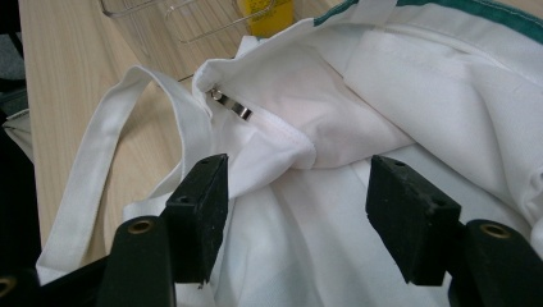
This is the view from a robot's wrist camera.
Weighing the surface at (427,270) against the metal clip at (232,106) for camera distance, the nearer is the surface at (427,270).
Judging by eye, the surface at (16,88) is 108.9 centimetres from the camera.
When the surface at (478,181) and the surface at (192,45) are compared by camera distance, the farther is the surface at (192,45).
The range from the camera to the surface at (23,198) is 29.6 centimetres.
The scene depth at the surface at (516,81) is 15.4 centimetres.
The surface at (16,88) lies at a distance from the metal clip at (232,106) of about 133.7 centimetres.
Seen from the camera, the surface at (524,109) lies at a depth of 14.5 centimetres.
